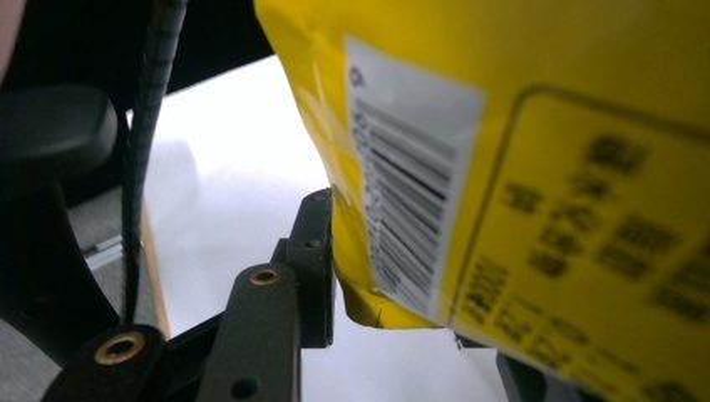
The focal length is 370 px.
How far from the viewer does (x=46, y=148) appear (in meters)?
0.193

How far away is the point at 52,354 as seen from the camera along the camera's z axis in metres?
0.331

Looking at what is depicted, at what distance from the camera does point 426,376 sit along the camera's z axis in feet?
0.509

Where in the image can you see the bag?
[543,168]

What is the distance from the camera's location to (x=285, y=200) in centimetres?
23.8

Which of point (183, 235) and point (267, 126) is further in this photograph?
point (267, 126)

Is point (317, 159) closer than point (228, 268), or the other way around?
point (228, 268)

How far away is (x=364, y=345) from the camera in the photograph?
0.168 m

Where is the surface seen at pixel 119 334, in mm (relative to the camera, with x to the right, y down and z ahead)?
(-41, 24, 64)

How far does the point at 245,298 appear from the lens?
0.070 m

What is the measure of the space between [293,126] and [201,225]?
105 mm

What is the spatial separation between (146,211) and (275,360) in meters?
0.235

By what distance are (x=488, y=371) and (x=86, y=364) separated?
5.71 inches

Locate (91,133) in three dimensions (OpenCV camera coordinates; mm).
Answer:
(-151, -39, 207)

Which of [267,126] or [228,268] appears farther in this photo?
[267,126]

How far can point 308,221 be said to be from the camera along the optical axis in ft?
0.327

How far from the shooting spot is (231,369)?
0.055 meters

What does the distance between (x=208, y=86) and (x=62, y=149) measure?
0.582 ft
